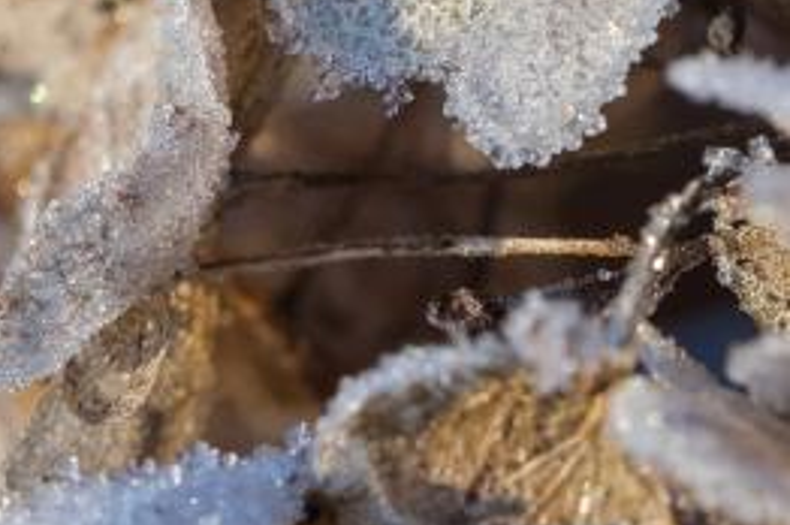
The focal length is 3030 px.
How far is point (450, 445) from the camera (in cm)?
10.1
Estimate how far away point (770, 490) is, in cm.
9.4
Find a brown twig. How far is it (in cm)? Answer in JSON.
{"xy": [480, 176], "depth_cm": 13.4}
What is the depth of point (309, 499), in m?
0.105
